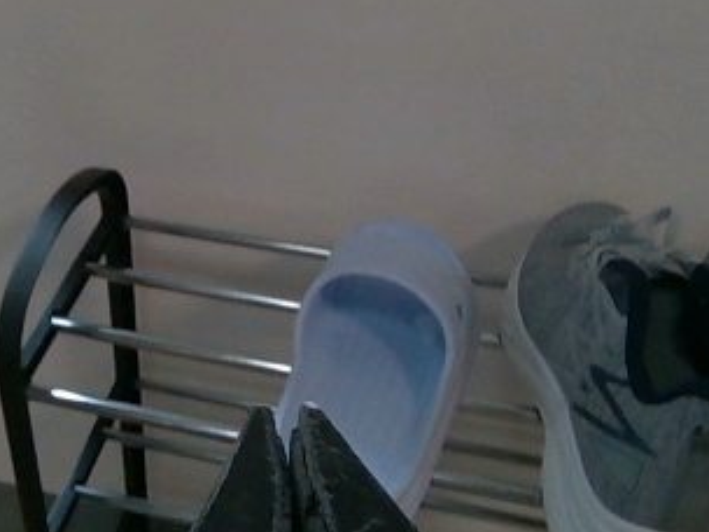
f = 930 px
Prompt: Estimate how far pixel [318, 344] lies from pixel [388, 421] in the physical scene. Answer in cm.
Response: 6.0 cm

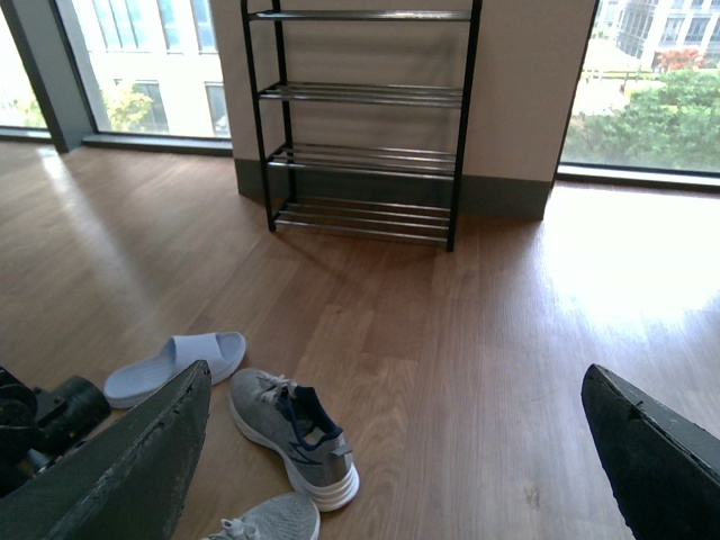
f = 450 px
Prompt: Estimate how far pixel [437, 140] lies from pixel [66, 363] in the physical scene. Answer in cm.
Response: 104.5 cm

